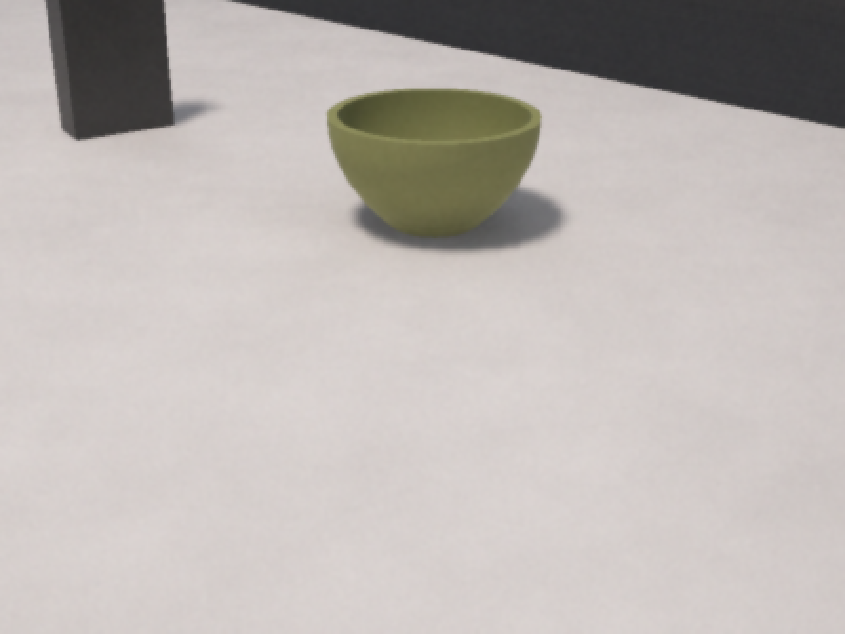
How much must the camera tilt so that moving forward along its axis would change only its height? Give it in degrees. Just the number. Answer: 65
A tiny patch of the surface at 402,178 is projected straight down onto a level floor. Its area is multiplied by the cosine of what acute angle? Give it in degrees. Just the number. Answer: 73
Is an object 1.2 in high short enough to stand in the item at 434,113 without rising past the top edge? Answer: Yes
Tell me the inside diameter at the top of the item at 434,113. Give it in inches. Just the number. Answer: 3.1
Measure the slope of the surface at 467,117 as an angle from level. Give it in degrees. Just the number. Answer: 78
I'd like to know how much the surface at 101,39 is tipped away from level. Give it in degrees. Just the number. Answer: 90
